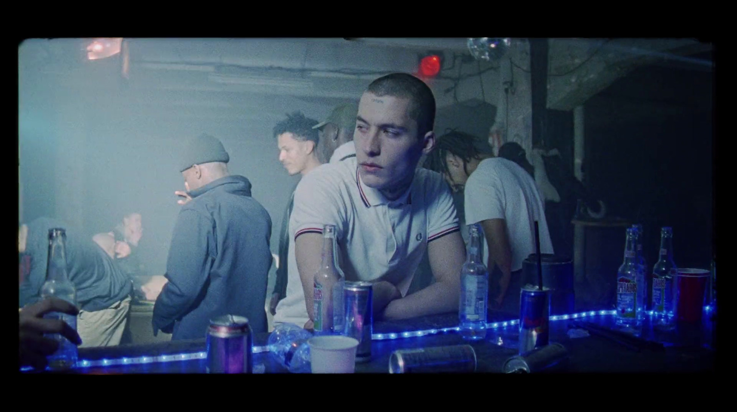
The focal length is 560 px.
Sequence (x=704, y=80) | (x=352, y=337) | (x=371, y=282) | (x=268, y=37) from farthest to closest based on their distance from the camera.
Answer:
(x=704, y=80), (x=371, y=282), (x=268, y=37), (x=352, y=337)

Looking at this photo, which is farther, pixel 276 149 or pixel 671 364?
pixel 276 149

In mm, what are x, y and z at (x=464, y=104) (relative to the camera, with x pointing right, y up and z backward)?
(511, 542, -2957)

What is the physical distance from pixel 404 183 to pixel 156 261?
1.22 meters

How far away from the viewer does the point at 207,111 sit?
2545 millimetres

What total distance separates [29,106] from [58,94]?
0.12 m

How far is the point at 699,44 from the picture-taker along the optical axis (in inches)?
130

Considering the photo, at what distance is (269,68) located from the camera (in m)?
2.64

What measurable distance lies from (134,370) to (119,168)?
1130 mm

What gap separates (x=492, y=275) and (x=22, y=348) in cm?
221

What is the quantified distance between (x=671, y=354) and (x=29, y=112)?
266 cm

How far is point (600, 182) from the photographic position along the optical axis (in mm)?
3492

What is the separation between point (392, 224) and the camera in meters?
2.69

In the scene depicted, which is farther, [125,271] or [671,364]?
[125,271]

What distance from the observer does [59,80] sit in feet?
7.84

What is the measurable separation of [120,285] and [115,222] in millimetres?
288

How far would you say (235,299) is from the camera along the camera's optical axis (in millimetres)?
2586

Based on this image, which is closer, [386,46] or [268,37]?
[268,37]

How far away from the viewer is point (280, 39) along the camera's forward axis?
266 cm

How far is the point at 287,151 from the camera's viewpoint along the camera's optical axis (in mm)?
2660

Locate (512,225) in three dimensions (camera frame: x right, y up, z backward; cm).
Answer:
(80, -11, -307)

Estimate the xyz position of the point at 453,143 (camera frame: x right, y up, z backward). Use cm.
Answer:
(44, 33, -292)

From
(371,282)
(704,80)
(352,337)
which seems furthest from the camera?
(704,80)
